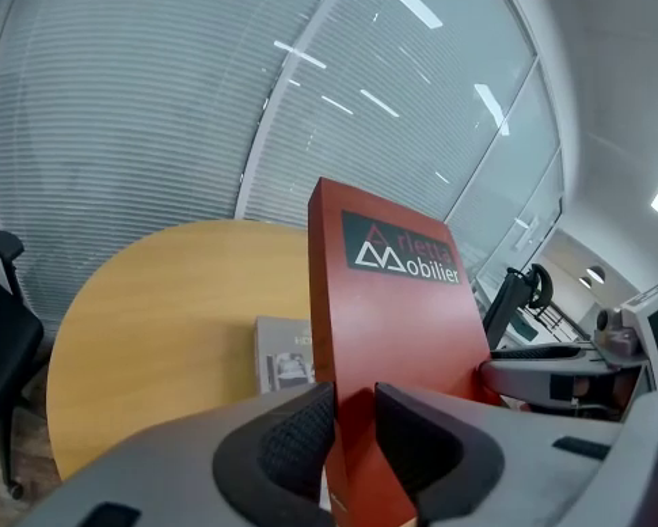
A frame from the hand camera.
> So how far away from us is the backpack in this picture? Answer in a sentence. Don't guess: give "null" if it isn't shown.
null
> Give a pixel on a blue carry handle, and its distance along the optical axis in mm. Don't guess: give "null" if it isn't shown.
null
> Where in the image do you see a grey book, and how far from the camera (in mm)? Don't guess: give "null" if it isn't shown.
281,356, 273 mm
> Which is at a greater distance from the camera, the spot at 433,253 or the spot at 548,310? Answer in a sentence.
The spot at 548,310, it's more distant.
